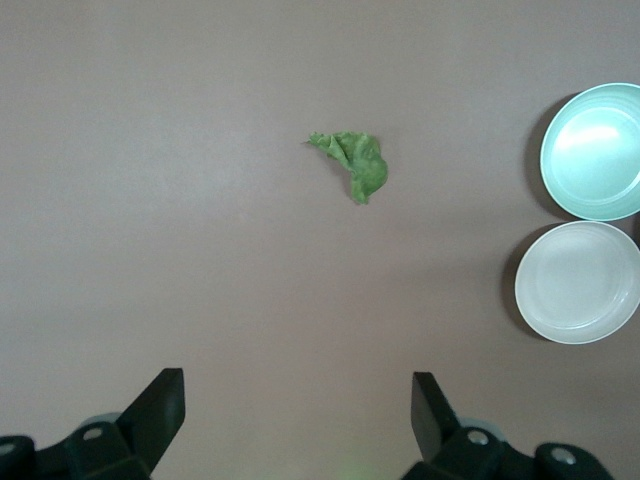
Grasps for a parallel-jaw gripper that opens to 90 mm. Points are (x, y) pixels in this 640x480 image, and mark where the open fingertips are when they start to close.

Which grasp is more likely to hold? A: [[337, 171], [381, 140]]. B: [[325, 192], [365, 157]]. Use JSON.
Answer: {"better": "A", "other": "finger_hits_object"}

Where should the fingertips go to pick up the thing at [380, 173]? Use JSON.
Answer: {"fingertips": [[336, 171], [380, 137]]}

